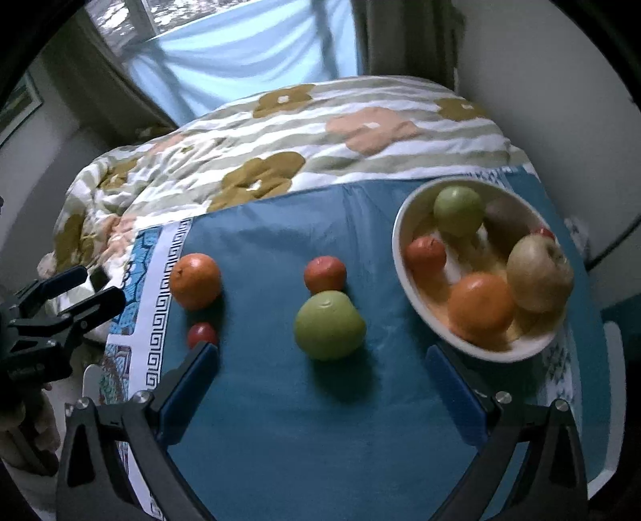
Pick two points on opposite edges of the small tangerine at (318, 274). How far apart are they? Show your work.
Actual size ≈ 3.8 cm
Opposite edges: (303, 277), (346, 271)
Size in the image = √((346 - 303)² + (277 - 271)²) = 43 px
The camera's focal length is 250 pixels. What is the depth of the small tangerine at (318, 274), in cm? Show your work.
Depth = focal length · actual size / size in the image = 250 · 3.8 / 43 = 22.1 cm
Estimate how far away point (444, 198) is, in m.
0.205
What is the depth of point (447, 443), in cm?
14.6
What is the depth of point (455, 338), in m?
0.158
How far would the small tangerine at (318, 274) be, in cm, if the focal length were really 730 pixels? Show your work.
Depth = focal length · actual size / size in the image = 730 · 3.8 / 43 = 64.5 cm
